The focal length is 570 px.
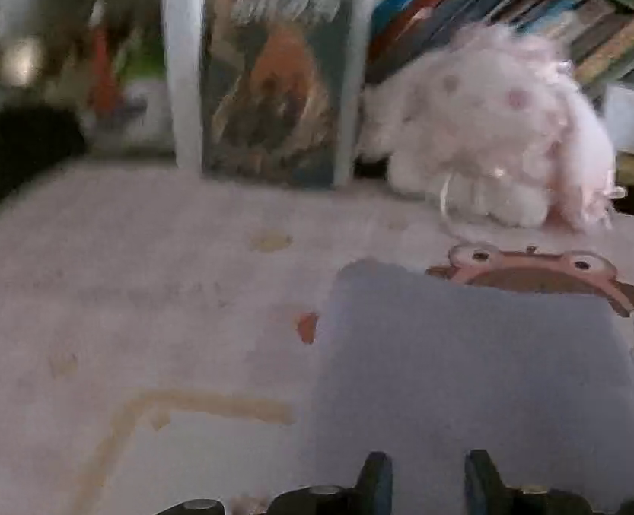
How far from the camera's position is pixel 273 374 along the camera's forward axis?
33.5 centimetres

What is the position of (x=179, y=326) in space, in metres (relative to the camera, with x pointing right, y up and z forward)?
(-0.096, -0.045, 0.382)

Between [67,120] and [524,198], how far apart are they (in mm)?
582

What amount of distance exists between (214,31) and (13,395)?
41.2 centimetres

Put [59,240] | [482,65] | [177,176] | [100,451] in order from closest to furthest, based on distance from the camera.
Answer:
[100,451]
[482,65]
[59,240]
[177,176]

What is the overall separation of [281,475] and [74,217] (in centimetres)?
39.5

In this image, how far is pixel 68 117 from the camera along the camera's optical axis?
0.70 metres

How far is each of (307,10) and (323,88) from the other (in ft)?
0.27

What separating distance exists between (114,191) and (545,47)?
1.505ft

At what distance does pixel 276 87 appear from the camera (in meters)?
0.55

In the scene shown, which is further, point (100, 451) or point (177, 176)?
point (177, 176)

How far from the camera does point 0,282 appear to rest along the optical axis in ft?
1.48

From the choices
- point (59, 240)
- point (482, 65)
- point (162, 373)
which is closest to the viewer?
point (162, 373)

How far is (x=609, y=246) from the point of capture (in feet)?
1.51

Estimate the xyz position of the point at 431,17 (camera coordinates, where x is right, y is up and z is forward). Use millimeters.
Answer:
(113, 264, 571)

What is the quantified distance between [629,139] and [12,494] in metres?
0.64

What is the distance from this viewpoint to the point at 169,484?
0.27 metres

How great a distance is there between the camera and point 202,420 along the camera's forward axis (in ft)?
1.00

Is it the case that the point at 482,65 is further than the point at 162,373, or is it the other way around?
the point at 482,65

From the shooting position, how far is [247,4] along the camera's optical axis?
0.54 metres

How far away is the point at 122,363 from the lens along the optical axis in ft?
1.15

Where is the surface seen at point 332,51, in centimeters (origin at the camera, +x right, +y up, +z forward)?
(0.9, 19.3, 51.0)
